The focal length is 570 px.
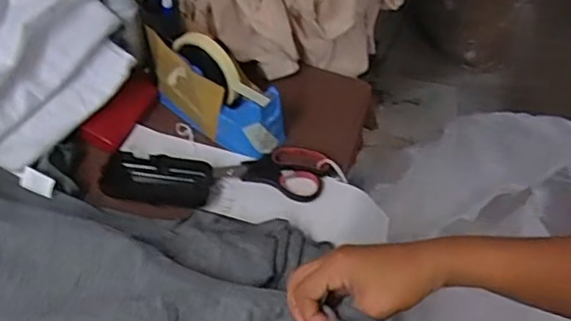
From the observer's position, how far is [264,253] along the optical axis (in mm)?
520

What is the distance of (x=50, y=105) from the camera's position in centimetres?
59.5

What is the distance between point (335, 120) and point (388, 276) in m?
0.298

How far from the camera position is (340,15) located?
25.90 inches

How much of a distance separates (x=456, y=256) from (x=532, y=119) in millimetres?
399

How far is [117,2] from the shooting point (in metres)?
0.635

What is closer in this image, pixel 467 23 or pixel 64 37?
pixel 64 37

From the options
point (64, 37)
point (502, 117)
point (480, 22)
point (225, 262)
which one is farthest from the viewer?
point (480, 22)

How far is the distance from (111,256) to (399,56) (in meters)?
1.427

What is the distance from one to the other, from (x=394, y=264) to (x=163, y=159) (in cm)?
27.9

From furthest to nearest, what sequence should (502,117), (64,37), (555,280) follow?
(502,117) > (64,37) > (555,280)

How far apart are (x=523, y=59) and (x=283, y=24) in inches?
53.76

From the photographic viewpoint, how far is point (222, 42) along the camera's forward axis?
2.228 ft

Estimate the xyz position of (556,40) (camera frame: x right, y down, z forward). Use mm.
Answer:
(850, -376, 1785)

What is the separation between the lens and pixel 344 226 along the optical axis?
0.603 metres

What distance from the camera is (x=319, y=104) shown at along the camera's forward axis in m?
0.706

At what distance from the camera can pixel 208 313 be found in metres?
0.469

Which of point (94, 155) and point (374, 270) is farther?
point (94, 155)

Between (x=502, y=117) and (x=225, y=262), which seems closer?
(x=225, y=262)

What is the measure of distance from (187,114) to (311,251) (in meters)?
0.230

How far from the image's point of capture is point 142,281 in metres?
0.478

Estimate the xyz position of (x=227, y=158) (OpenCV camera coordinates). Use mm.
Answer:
(-65, -2, 635)

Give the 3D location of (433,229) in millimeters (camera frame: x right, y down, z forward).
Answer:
(205, 95, 790)
